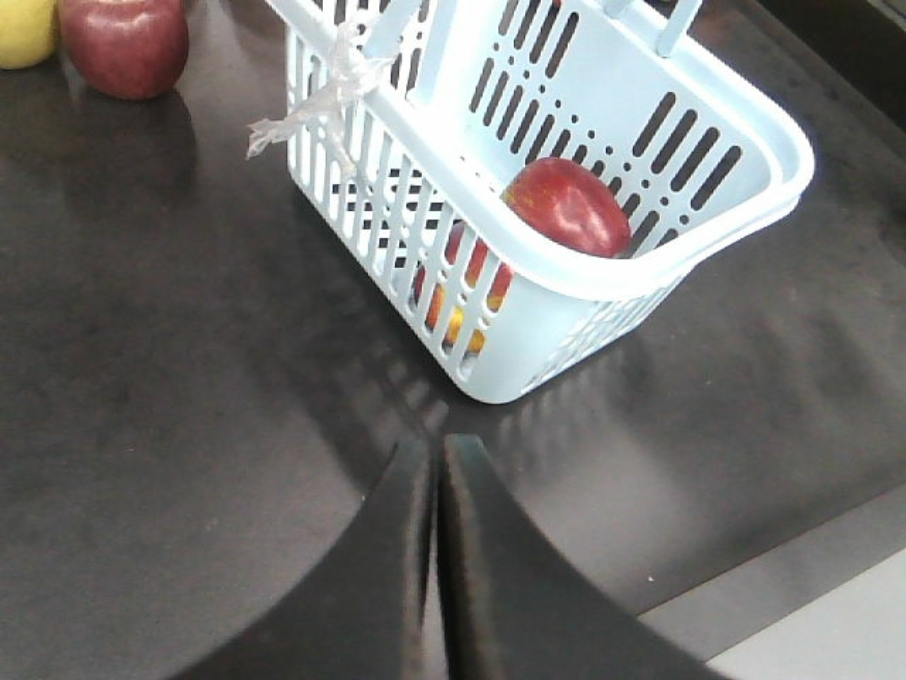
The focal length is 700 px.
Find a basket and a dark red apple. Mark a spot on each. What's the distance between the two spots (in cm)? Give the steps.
Basket: pixel (658, 138), depth ≈ 40.7 cm
Dark red apple: pixel (558, 197), depth ≈ 40.5 cm
Offset across the image ≈ 6.8 cm
Depth offset = 40.7 - 40.5 = 0.2 cm
Straight-line distance = sqrt(offset across the image^2 + depth offset^2) = sqrt(6.8^2 + 0.2^2) = 6.8 cm
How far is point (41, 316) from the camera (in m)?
0.364
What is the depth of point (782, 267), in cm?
52.5
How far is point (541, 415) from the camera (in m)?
0.398
